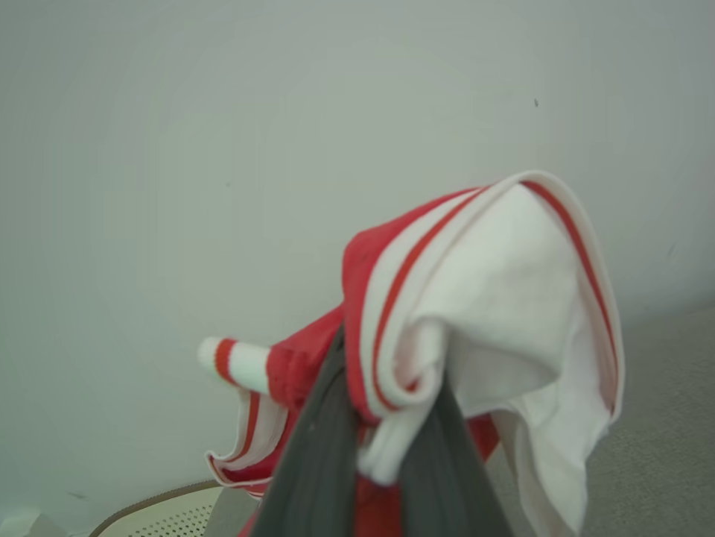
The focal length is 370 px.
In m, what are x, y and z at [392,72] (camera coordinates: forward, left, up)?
(0.358, -0.034, 0.197)

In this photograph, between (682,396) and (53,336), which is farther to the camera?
(53,336)

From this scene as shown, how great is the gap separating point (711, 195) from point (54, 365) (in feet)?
2.895

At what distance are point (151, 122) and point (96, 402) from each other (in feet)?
1.337

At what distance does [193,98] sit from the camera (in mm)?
369

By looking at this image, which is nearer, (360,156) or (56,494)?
(360,156)

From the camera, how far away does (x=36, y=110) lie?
1.218ft

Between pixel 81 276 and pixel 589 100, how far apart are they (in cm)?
62.0

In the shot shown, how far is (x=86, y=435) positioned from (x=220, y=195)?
444 mm

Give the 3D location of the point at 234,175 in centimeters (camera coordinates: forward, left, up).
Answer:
(40.1, 13.4, 10.2)

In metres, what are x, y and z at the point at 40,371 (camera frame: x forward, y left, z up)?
(0.506, 0.439, -0.143)

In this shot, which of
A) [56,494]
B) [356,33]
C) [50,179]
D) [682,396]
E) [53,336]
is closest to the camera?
[682,396]

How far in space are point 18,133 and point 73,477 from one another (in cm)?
53.7

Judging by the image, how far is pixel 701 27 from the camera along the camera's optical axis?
1.101 feet

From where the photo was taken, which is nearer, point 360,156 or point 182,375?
point 360,156

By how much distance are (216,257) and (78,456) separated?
43.0cm

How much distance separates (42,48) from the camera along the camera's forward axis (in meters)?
0.348

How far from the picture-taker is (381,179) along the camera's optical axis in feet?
1.321

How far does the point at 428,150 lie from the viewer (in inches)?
15.34

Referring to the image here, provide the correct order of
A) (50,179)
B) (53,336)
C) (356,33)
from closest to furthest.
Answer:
(356,33) < (50,179) < (53,336)

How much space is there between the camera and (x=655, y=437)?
256mm

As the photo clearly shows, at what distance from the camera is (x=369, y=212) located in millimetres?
418

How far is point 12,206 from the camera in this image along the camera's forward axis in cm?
41.4
